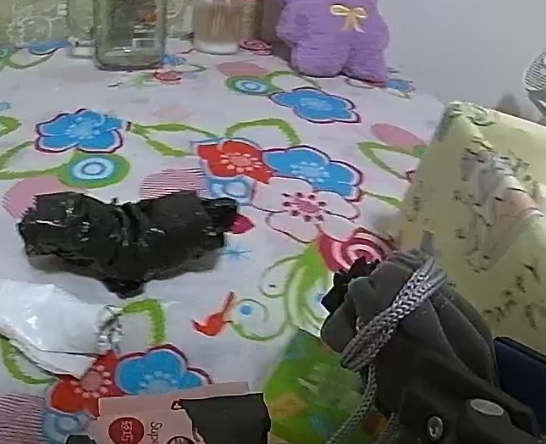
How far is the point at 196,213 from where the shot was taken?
0.785ft

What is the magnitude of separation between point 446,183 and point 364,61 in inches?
15.31

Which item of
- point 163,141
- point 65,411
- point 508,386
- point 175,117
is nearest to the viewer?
point 508,386

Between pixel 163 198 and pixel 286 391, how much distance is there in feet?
0.387

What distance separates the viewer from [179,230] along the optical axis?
237 mm

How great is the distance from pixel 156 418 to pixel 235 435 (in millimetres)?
20

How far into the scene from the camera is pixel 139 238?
236 millimetres

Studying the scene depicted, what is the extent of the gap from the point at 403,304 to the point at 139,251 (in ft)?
0.460

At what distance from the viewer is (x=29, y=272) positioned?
0.788 feet

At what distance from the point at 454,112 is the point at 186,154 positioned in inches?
7.69

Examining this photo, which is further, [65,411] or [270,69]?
[270,69]

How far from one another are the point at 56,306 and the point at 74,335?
1.6 centimetres

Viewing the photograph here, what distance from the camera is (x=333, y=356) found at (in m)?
0.194

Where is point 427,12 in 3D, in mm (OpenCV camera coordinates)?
(242, -322, 727)

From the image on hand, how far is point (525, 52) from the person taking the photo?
31.97 inches

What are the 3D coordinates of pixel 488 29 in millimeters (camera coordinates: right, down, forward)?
(361, -325, 770)

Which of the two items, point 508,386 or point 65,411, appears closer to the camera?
point 508,386

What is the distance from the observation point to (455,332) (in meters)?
0.134

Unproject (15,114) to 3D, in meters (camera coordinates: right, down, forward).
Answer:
(-0.211, -0.099, 0.398)

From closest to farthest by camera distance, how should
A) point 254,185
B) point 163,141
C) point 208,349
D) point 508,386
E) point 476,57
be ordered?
point 508,386, point 208,349, point 254,185, point 163,141, point 476,57

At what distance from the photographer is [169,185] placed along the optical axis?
0.327m

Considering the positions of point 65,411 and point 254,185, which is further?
point 254,185

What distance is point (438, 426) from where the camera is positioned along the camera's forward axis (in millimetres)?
104
